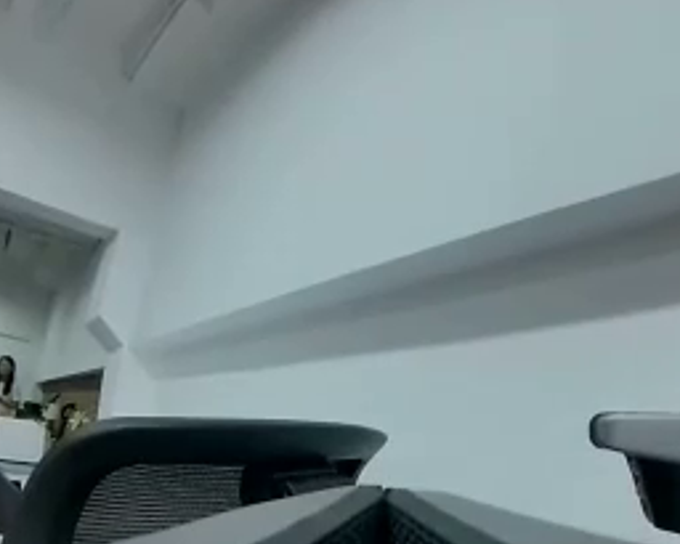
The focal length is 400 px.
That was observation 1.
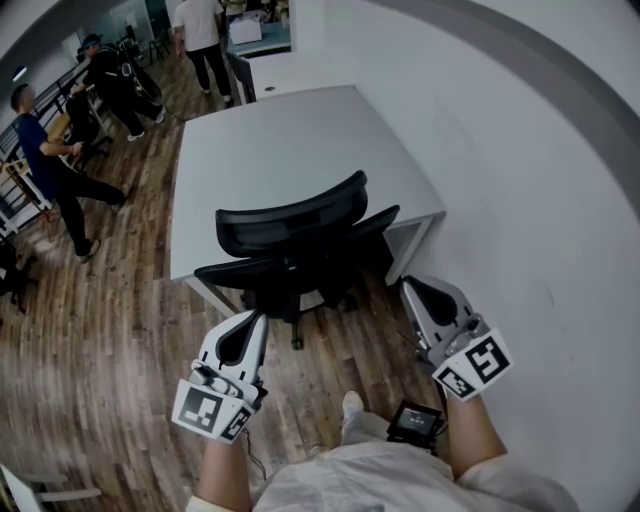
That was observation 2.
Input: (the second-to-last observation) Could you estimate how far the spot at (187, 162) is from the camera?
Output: 2.150m
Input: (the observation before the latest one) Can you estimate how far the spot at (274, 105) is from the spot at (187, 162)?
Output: 0.850m
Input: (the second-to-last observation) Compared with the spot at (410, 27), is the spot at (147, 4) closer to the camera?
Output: no
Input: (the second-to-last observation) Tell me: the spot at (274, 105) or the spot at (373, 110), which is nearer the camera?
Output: the spot at (373, 110)
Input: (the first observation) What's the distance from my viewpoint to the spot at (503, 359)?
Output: 0.736m
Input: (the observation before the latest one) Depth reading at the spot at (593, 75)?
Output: 0.611m
